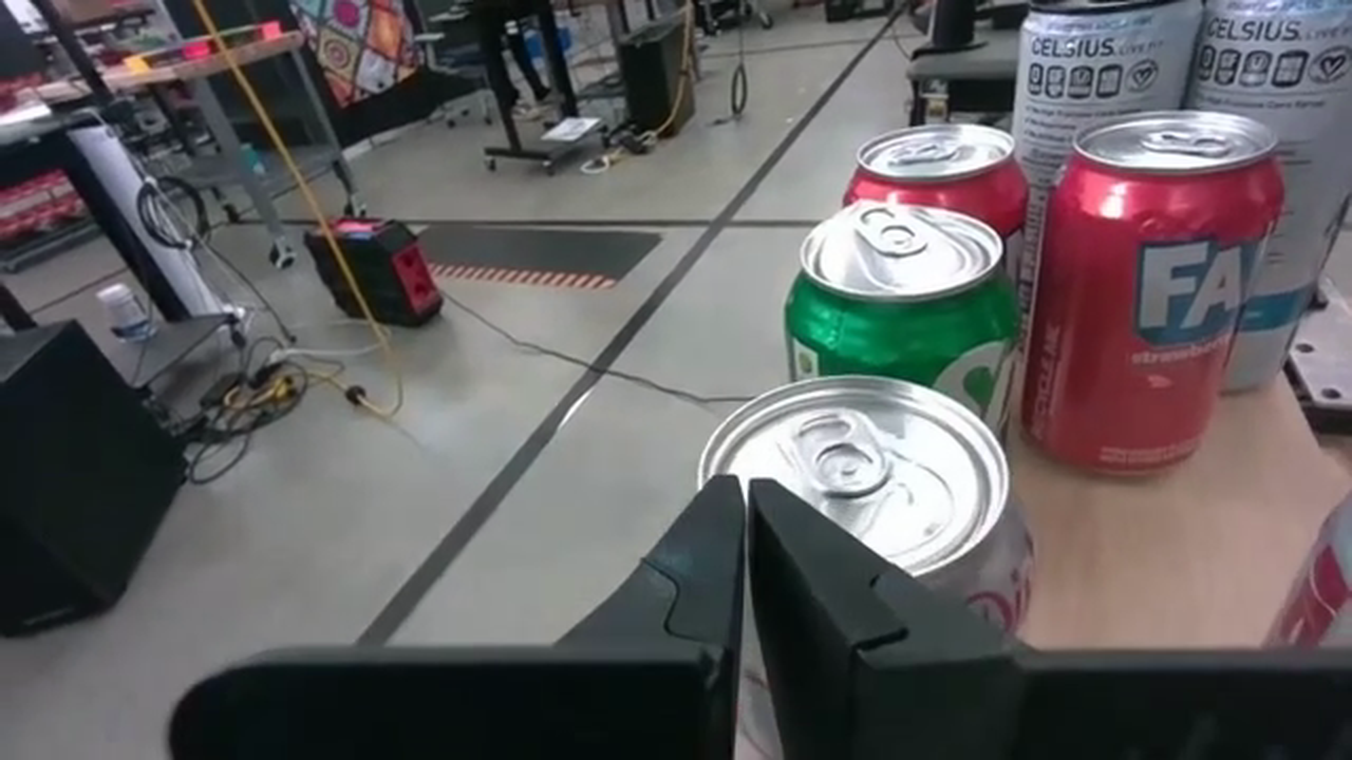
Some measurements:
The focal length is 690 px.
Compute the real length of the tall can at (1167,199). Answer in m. I'd guess 0.127 m.
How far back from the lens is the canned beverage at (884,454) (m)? Roughly 0.124 m from the viewpoint.
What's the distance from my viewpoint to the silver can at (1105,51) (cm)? Close to 23.3 cm.
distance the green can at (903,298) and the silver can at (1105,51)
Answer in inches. Close to 5.8 in.
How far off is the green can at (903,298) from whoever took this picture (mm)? The green can at (903,298) sits about 165 mm away.
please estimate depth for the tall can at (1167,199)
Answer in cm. 20.1 cm or so.
